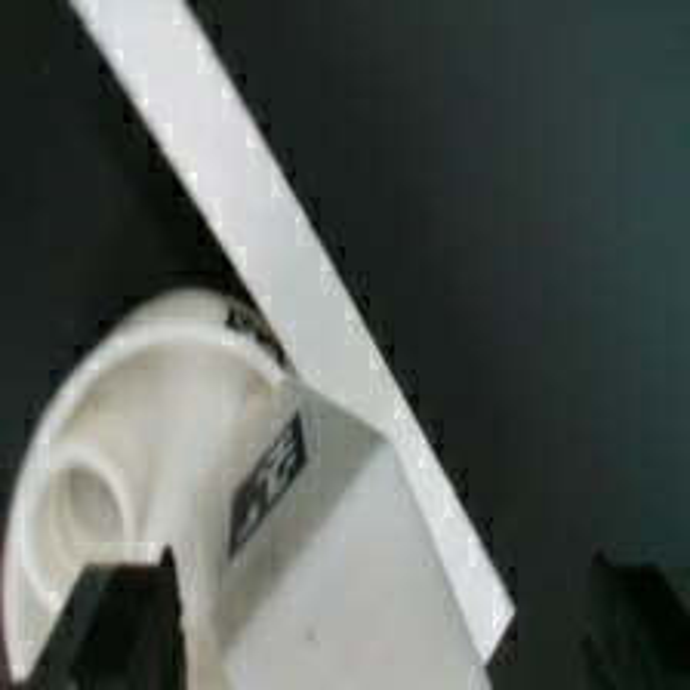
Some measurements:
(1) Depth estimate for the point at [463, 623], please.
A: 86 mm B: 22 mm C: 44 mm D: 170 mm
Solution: A
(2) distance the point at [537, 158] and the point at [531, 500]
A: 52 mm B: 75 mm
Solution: B
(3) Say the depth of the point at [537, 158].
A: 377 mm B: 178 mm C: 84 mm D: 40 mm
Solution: B
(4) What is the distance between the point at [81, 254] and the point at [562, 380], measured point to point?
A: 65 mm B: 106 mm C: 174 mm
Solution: C
